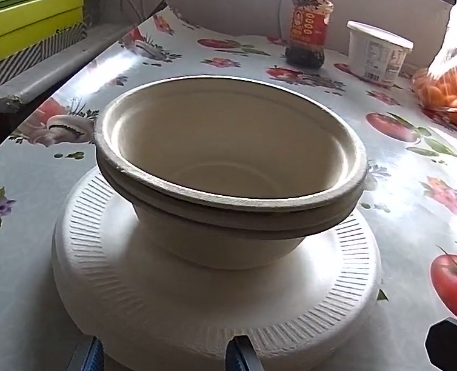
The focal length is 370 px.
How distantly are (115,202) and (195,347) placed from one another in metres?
0.101

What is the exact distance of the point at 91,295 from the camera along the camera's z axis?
146mm

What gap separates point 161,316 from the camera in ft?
0.482

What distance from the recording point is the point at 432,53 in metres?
0.735

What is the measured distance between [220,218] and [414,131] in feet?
1.321

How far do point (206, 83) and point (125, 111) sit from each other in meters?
0.056

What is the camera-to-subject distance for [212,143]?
22.8 cm

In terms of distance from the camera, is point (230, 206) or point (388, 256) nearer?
point (230, 206)

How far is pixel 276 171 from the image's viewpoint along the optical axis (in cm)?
22.1

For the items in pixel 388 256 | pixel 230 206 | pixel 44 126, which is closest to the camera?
pixel 230 206

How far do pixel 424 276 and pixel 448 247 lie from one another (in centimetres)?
5.3

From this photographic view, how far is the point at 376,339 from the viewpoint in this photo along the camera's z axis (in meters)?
0.177

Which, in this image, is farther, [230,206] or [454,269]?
[454,269]

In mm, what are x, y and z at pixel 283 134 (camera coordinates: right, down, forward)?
(33, -31, 221)

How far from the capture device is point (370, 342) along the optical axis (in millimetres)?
174

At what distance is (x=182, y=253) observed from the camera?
16.8cm

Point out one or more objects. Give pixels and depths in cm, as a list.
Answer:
- plates (212, 318): 15.4 cm

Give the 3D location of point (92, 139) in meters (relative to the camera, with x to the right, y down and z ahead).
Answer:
(-0.116, -0.043, 0.308)
